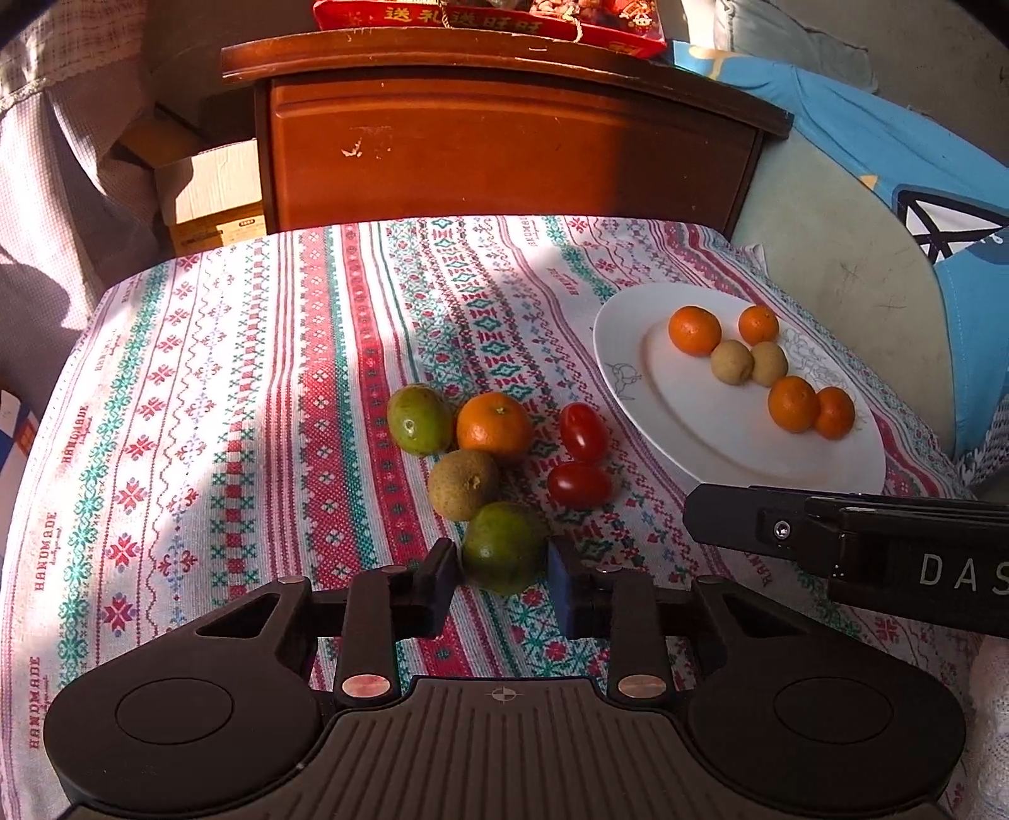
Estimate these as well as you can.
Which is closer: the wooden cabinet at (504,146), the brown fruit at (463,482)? The brown fruit.
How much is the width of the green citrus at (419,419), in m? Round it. 0.03 metres.
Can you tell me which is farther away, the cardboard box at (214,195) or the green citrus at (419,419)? The cardboard box.
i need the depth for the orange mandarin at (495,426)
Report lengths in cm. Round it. 19 centimetres.
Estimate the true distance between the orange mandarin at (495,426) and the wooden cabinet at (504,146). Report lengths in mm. 258 millimetres.
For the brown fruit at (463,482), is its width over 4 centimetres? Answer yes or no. No.
